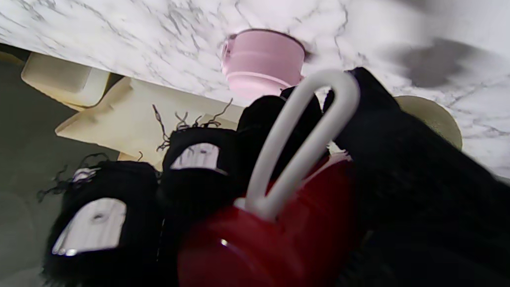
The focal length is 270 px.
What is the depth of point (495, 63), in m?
0.186
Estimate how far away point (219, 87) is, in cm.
42.1
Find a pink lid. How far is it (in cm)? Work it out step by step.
Pixel: (263, 62)
Opposite edges: (223, 73), (305, 49)
Size in pixels = sqrt((305 - 223)^2 + (73 - 49)^2) = 85 px
Physical size: about 7.2 cm
Depth = focal length * physical size / size in pixels = 270 * 7.2 / 85 = 22.9 cm
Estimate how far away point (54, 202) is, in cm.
49.2
